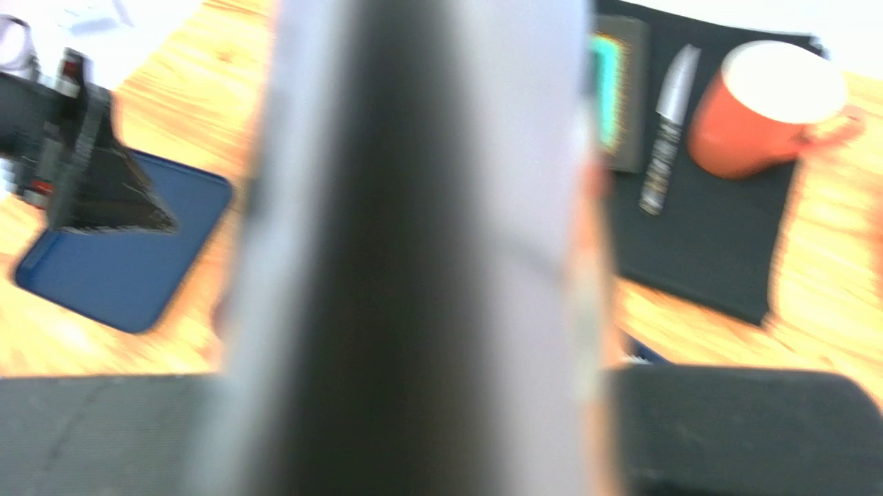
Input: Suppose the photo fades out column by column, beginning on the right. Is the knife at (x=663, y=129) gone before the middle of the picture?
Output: yes
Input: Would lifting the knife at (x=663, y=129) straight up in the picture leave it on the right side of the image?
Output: yes
